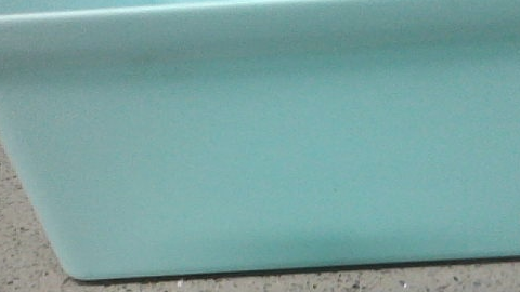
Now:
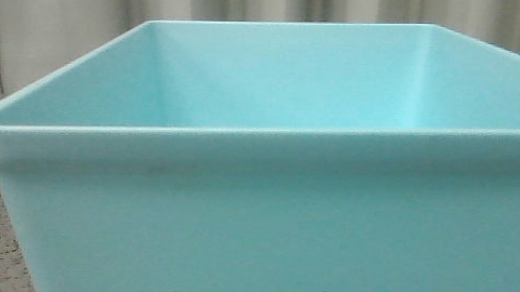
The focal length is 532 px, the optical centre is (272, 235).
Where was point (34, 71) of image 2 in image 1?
out of view
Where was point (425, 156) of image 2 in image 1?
[442, 22]
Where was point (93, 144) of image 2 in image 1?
[70, 32]
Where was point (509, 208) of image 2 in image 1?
out of view
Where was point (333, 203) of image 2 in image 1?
[340, 87]
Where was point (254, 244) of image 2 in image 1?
[256, 141]
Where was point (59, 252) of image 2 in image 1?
[49, 161]
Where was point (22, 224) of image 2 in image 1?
[6, 132]
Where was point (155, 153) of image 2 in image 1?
[139, 38]
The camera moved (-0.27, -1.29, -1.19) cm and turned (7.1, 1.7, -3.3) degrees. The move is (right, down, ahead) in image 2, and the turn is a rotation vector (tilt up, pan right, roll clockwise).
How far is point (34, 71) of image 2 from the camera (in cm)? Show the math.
Match in image 1: out of view, so can't triangulate
Depth by eye ≈ 64.5 cm
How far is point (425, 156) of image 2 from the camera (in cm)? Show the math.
Match in image 1: (442, 22)
Lens distortion: small
Without the rotation = (442, 22) rotated by (-7.1, -1.7, 3.3) degrees = (428, 106)
Shift in y = 106 - 156 = -50 px
Pixels from centre = 106 - 235 = -129 px
Depth = (focal length × move down - pixels from centre × move ahead) / shift = (532 × (-1.29) - (-129) × (-1.19)) / (-50) = (-686.28 - 153.51) / (-50) = -839.79 / (-50) = 16.8 cm
